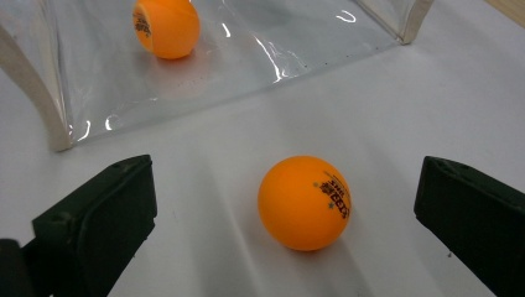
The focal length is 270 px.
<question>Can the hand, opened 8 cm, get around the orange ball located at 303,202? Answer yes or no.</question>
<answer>yes</answer>
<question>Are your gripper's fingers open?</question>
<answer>Yes, they're open.</answer>
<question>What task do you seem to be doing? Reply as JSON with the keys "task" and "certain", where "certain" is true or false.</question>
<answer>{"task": "picking up the orange ball between the gripper fingers, perhaps to put it in the clear plastic container", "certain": false}</answer>
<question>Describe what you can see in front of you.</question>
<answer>I see a white surface with an orange ball that has dark printing on it, sitting between the two black fingers of my gripper. Beyond it is a clear plastic container or pouch with beige edging, and a second orange ball shows there near the top of the view.</answer>
